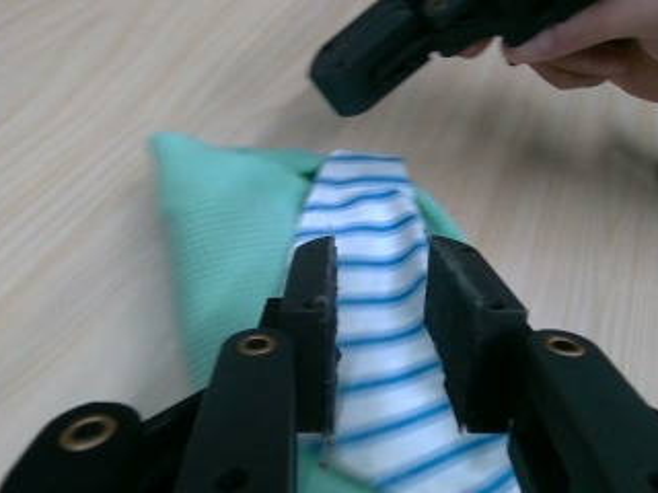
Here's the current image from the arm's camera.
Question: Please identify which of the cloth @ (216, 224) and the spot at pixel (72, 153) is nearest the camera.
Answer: Going with the cloth @ (216, 224).

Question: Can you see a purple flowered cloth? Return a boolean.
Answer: False

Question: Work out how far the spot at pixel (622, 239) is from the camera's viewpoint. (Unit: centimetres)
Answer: Roughly 23.5 centimeters.

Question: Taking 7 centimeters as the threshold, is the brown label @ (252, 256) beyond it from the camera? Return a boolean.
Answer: This image doesn't seem to have a brown label in it.

